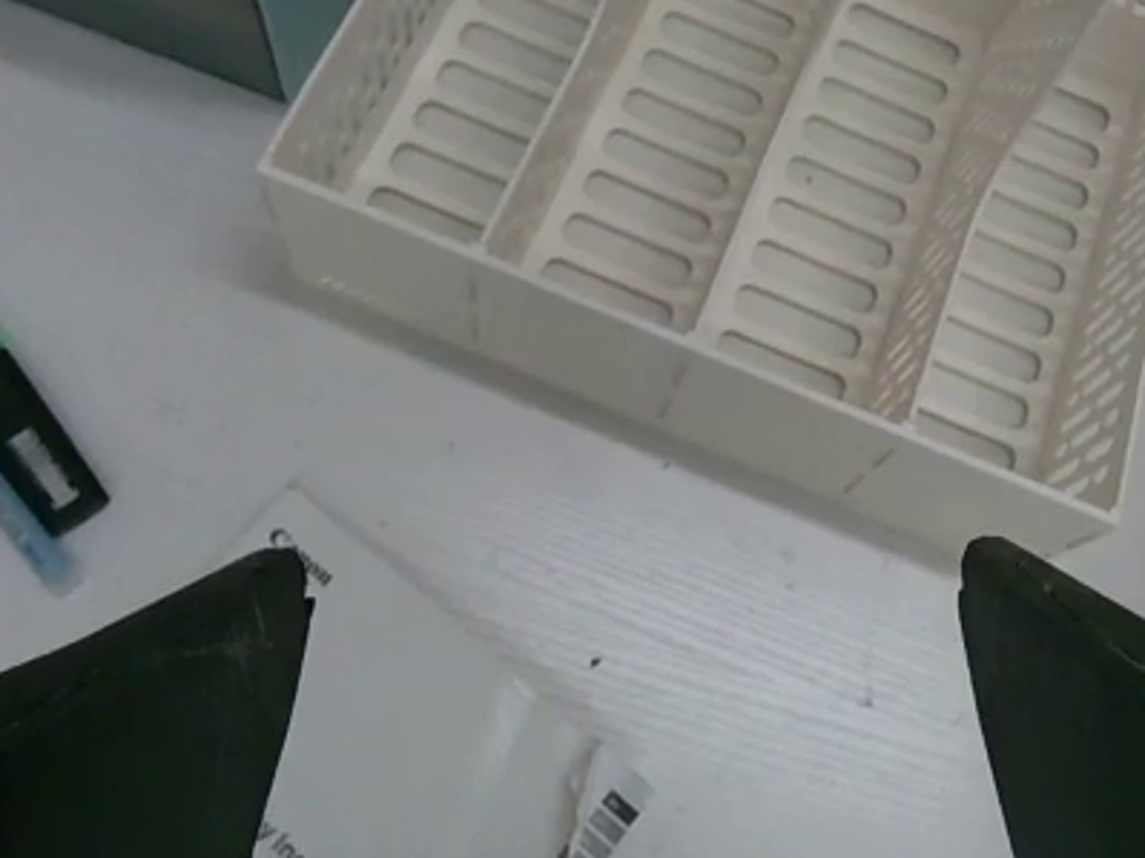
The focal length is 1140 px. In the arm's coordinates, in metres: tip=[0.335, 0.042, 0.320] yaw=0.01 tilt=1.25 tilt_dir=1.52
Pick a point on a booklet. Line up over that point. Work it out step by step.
Booklet: pixel (446, 813)
Where the gripper would land: (536, 759)
Gap right in the image ≈ -0.032 m
Gap up in the image ≈ -0.019 m
Image right, in the arm's axes = (cos(yaw), sin(yaw)) = (cos(0.01), sin(0.01)) = (1.000, 0.010)
Image up, in the arm's axes = (-sin(yaw), cos(yaw)) = (-0.010, 1.000)
Move = gap right · image right + gap up · image up = -0.032 · (1.000, 0.010) + (-0.019) · (-0.010, 1.000) = (-0.032, -0.019) m
Target = tip + move = (0.335, 0.042) + (-0.032, -0.019) = (0.303, 0.023) m
Length of the move = √((-0.032)² + (-0.019)²) = 0.037 m
Lined up already (within 0.02 m)? 0.037 ≥ 0.02, so no
